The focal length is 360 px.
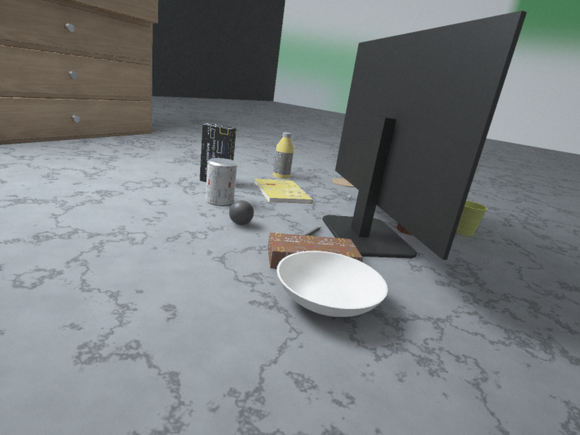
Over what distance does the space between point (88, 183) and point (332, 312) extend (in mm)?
773

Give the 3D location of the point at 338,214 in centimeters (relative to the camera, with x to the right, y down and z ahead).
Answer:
(13.3, -0.9, 100.8)

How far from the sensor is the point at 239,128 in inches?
91.87

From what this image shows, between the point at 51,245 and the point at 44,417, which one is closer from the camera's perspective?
the point at 44,417

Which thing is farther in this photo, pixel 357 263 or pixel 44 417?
pixel 357 263

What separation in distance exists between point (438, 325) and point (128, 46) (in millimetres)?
1556

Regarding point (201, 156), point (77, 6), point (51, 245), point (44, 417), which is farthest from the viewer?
point (77, 6)

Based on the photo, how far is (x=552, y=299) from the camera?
705 mm

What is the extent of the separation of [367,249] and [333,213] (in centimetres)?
24.2

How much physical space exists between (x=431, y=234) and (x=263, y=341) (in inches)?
13.24

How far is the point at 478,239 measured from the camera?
3.190ft

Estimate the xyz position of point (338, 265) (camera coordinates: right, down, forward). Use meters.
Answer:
(0.088, 0.087, 0.655)

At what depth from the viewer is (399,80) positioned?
2.489ft

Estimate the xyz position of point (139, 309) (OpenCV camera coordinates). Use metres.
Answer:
(-0.208, 0.128, 0.503)

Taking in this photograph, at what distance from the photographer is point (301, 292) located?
595mm

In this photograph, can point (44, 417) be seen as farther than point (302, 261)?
No

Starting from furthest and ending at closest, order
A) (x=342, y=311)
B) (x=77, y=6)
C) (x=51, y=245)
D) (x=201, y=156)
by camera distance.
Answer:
(x=77, y=6)
(x=201, y=156)
(x=51, y=245)
(x=342, y=311)

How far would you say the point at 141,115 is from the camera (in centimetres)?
165.0

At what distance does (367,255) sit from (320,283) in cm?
17.8

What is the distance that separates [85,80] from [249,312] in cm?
128.3

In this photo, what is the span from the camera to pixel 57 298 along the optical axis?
50.2cm

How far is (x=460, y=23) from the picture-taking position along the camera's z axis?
57.7cm

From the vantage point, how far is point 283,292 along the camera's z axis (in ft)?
1.954
